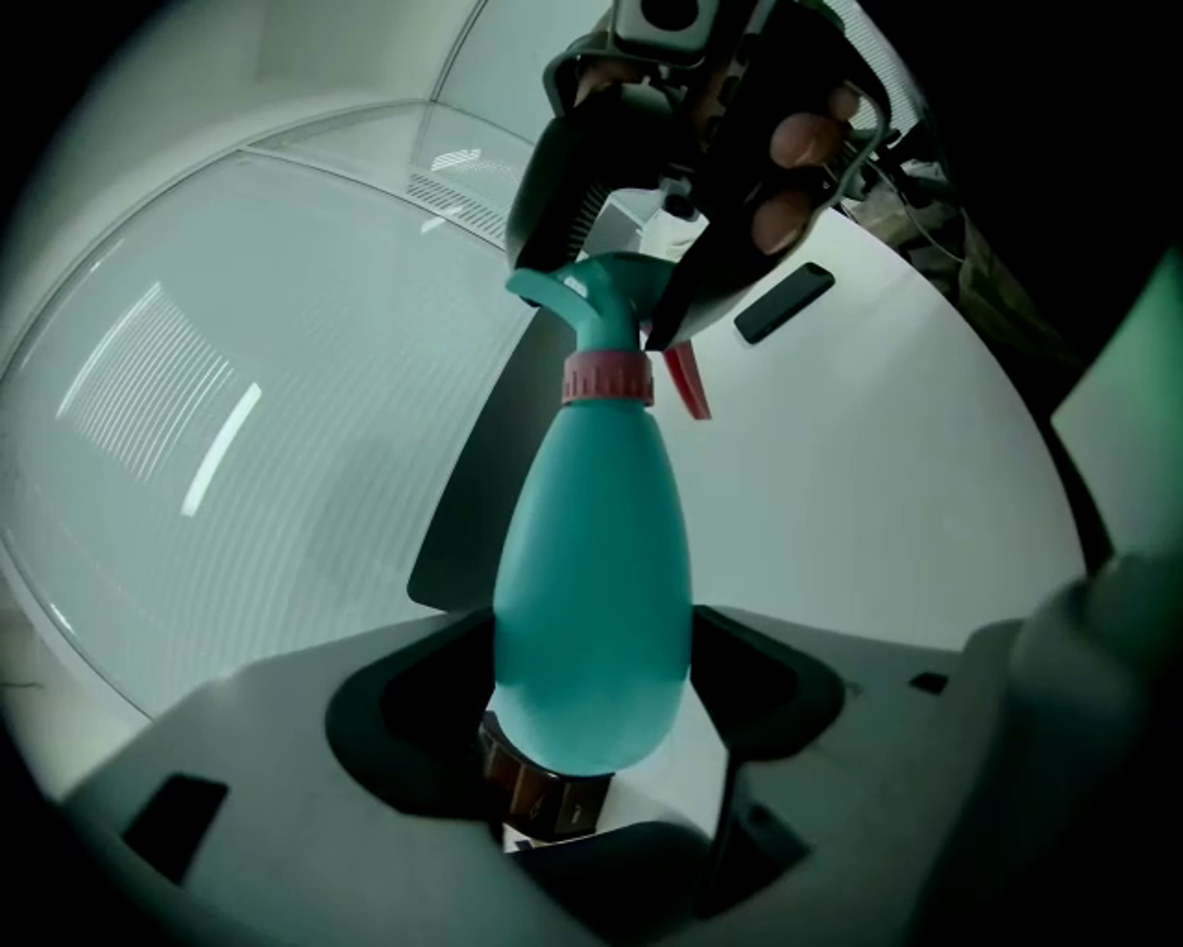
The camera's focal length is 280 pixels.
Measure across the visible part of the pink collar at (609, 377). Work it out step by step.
Actual size ≈ 2.3 cm
Edges: (564, 376), (651, 378)
Size in the image = √((651 − 564)² + (378 − 376)²) = 87 px
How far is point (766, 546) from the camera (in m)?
0.232
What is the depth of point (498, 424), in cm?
47.3
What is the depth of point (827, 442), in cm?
21.5
